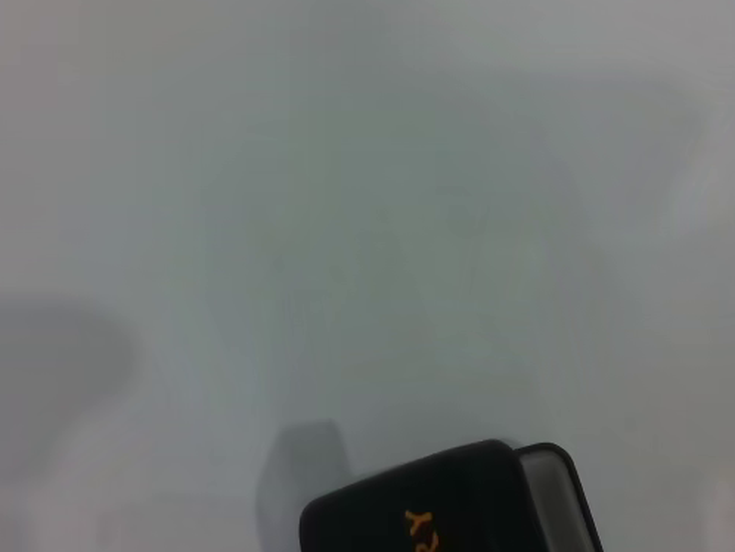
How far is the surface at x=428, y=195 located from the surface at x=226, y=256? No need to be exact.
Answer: 7 cm.
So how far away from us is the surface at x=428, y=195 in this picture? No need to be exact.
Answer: 29 cm.
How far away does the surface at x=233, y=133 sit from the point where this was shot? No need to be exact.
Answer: 28 cm.
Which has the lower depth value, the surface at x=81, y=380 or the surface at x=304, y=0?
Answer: The surface at x=81, y=380.
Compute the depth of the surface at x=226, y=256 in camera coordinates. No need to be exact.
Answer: 27 cm.
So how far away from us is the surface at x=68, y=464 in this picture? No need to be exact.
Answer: 24 cm.
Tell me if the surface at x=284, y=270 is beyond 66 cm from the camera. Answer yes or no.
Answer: No.
